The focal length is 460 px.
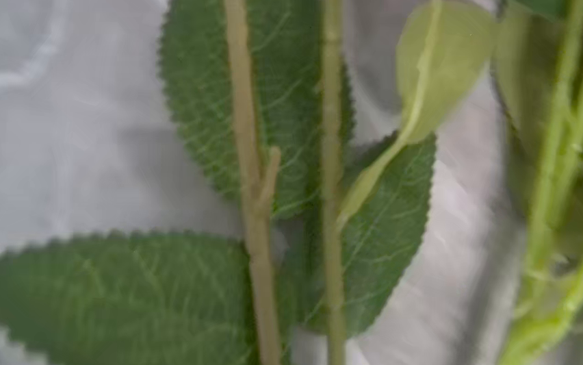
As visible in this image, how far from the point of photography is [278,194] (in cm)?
9.6

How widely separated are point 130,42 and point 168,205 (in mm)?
35

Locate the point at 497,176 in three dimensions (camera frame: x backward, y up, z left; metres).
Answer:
(-0.121, 0.001, -0.056)

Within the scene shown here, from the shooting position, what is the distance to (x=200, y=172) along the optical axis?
106 mm

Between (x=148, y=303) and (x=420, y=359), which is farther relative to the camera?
(x=420, y=359)

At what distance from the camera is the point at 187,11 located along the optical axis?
10.1cm

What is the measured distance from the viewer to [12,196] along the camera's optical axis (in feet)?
0.321

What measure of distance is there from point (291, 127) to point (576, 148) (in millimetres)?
68

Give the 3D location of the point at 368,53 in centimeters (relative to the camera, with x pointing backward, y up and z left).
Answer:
(-11.7, 3.0, -1.9)

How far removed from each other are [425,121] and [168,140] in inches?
2.23

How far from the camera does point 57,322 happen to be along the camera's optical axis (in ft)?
0.239

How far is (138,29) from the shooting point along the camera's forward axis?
107 mm

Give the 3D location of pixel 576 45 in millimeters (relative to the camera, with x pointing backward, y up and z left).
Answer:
(-111, 31, -70)

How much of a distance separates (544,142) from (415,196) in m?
0.042

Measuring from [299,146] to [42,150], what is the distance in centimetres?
5.4

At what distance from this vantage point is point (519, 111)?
120 mm

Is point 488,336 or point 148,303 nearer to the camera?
point 148,303

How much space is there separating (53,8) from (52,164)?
3.2 centimetres

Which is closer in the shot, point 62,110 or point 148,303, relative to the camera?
point 148,303

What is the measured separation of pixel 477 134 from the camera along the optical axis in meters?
0.121

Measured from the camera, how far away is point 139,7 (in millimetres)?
107
